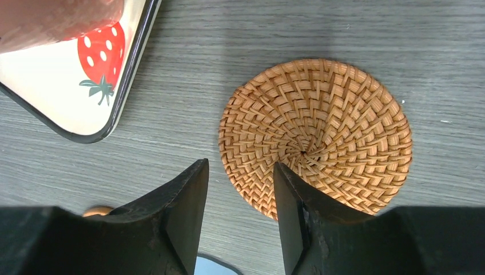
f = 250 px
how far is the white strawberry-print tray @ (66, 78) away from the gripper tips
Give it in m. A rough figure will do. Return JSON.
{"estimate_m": 0.14}
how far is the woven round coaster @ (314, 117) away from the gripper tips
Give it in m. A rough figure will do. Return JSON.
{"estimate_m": 0.05}
